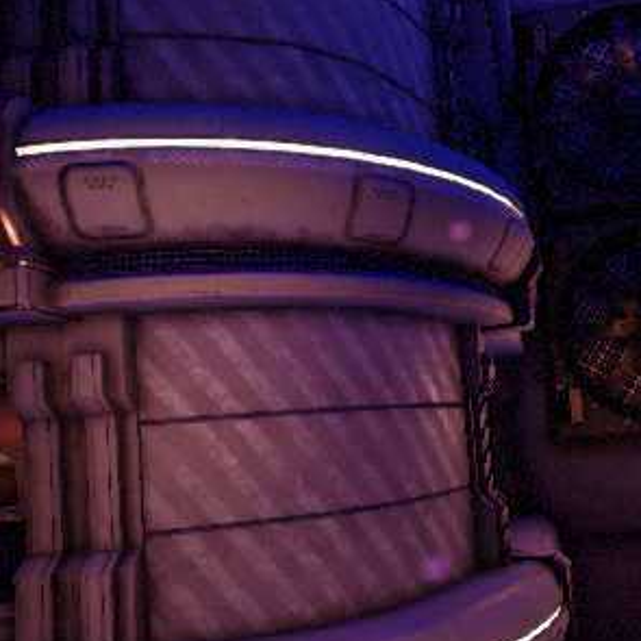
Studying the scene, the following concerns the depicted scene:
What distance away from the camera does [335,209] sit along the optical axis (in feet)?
20.8

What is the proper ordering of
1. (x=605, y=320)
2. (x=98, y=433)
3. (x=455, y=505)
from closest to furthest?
(x=98, y=433), (x=455, y=505), (x=605, y=320)

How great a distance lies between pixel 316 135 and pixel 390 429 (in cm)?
293

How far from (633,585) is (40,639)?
10352 mm

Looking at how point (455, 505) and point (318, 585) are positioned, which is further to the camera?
point (455, 505)

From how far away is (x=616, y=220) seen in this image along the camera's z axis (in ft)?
40.4

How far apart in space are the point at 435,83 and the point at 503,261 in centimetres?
266

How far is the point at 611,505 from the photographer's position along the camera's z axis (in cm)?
1242

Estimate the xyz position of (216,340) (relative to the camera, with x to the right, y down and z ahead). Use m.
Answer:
(-0.91, 0.21, 6.81)

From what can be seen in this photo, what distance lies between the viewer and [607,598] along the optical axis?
480 inches

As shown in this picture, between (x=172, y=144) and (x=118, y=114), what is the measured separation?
20.1 inches

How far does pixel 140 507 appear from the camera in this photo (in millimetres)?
6515

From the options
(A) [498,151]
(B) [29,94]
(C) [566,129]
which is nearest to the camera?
(B) [29,94]

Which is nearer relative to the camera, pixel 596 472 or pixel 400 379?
pixel 400 379

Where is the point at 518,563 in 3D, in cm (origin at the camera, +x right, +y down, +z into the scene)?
(244, 300, 805)

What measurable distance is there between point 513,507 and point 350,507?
6897 millimetres

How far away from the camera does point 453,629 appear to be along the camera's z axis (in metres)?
6.10

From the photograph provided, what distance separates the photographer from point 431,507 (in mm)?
7364

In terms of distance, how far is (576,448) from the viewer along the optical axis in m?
12.8

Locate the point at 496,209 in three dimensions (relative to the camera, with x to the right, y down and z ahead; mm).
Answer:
(1927, -1180, 7369)

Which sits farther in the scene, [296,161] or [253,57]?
[253,57]

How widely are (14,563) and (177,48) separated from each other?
206 inches

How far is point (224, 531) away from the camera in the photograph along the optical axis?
6498 millimetres
